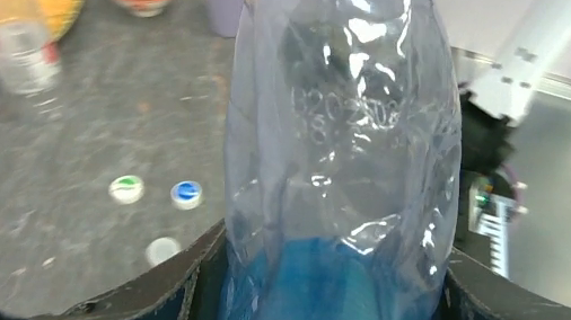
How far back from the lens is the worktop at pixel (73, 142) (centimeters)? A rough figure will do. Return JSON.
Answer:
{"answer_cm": 54}
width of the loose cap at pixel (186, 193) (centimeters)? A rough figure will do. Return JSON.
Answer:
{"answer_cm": 3}
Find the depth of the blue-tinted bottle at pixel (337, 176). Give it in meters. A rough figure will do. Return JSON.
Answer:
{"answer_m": 0.07}
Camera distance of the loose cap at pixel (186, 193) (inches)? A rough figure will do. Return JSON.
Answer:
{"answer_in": 20}
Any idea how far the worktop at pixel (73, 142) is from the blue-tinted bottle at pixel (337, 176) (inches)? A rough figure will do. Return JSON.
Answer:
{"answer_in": 22}
